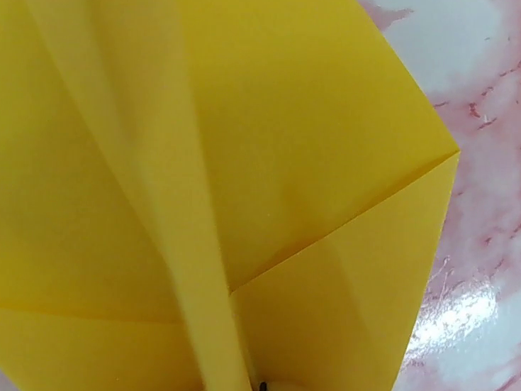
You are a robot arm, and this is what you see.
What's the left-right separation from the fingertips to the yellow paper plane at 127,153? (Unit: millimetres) It comes to 16mm to the left.
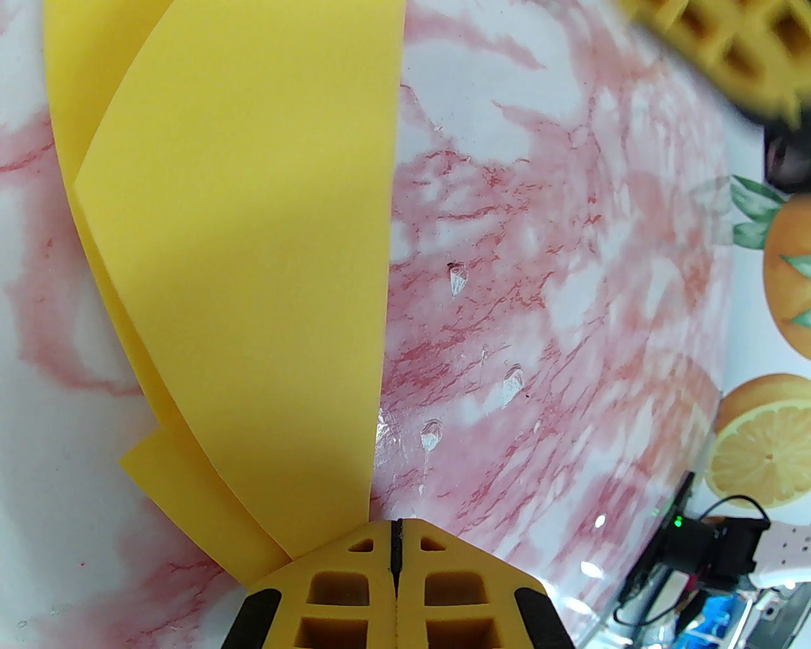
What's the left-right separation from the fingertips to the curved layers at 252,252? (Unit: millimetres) It comes to 16mm to the left.
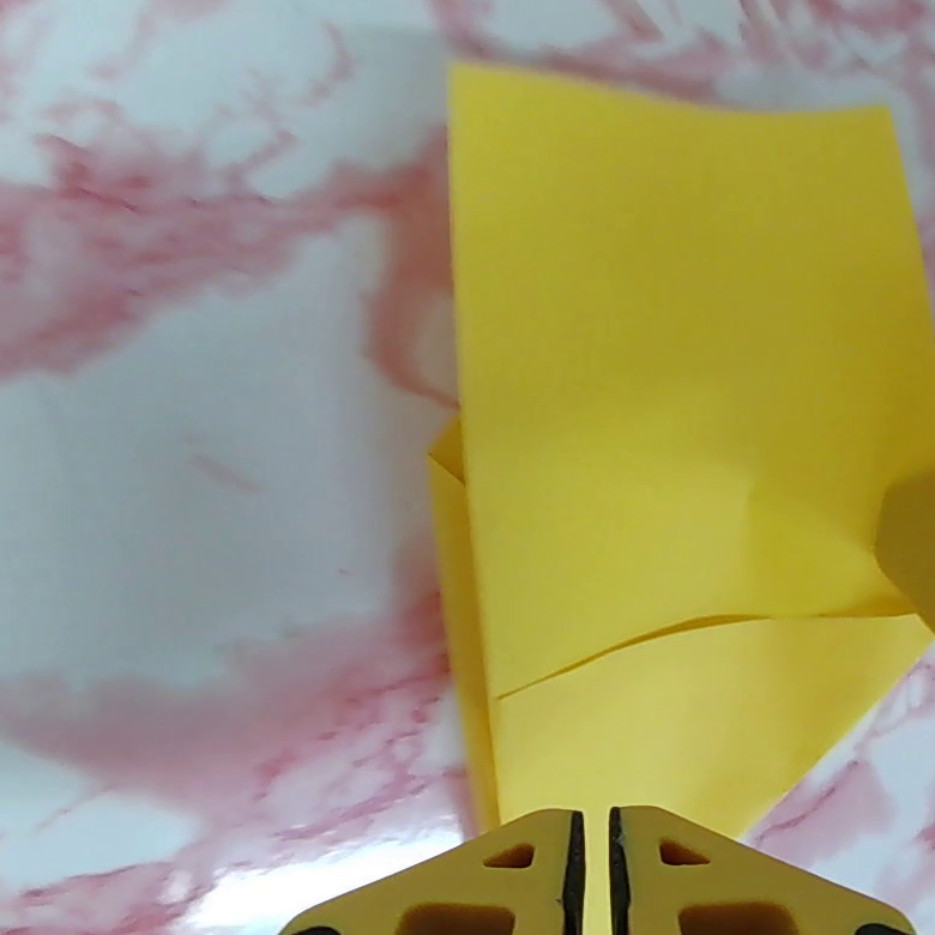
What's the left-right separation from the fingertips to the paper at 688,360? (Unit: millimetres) It comes to 28mm to the right.
